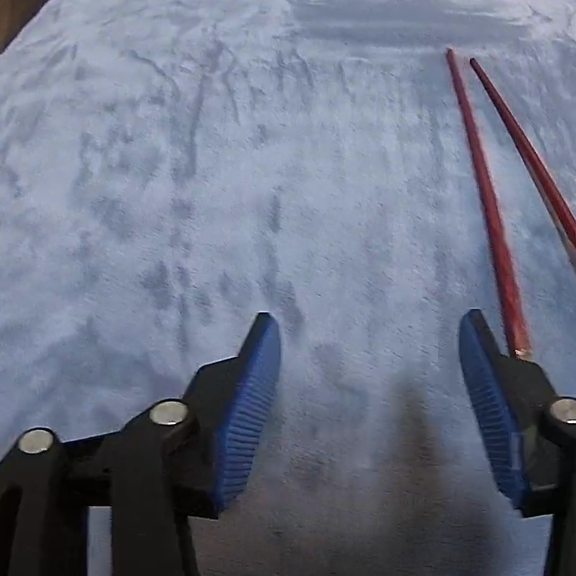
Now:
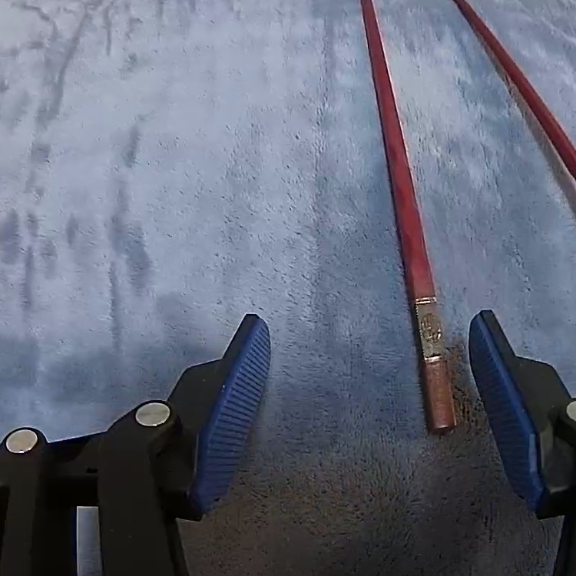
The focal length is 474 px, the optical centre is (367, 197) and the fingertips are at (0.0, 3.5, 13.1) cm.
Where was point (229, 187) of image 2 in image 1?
[366, 257]
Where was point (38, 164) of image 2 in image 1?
[181, 220]
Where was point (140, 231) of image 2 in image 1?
[291, 289]
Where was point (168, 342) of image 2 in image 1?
[324, 382]
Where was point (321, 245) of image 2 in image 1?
[443, 307]
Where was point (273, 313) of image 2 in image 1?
[409, 360]
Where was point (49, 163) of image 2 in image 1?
[193, 221]
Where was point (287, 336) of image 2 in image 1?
[420, 377]
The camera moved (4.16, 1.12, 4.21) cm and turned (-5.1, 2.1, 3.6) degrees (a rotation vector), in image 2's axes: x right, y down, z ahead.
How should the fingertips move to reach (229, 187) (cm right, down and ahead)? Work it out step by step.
Match in image 1: (366, 257)
Lens distortion: small
Corrected for the turn = (366, 257) rotated by (5.1, -2.1, -3.6) degrees = (351, 215)
Parallax in x = 351 - 229 = 122 px
Pixels from centre = 351 - 367 = -16 px
Depth = (focal length * move right - pixels from centre * move ahead) / parallax = (474 * 4.16 - (-16) * 4.21) / 122 = (1971.84 - (-67.36)) / 122 = 2039.2 / 122 = 16.7 cm
Right of the camera = (x - centre x) * depth / focal length = (229 - 367) * 16.7 / 474 = -4.9 cm
Down from the camera = (y - centre y) * depth / focal length = (187 - 197) * 16.7 / 474 = -0.4 cm
Offset = (right, down, depth) - fingertips = (-4.9, -0.4, 16.7) - (0.0, 3.5, 13.1) = (-4.9, -3.9, 3.6) cm
Would closing now pinch that exact spot? no
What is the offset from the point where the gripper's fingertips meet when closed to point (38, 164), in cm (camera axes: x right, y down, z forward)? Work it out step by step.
Match in image 1: (181, 220)
Lens distortion: too large to triangulate
Depth ~ 15.6 cm
Right of the camera ~ -13.2 cm
Down from the camera ~ -1.3 cm
Offset = (right, down, depth) - fingertips = (-13.2, -1.3, 15.6) - (0.0, 3.5, 13.1) = (-13.2, -4.8, 2.5) cm
Would closing now pinch that exact spot? no
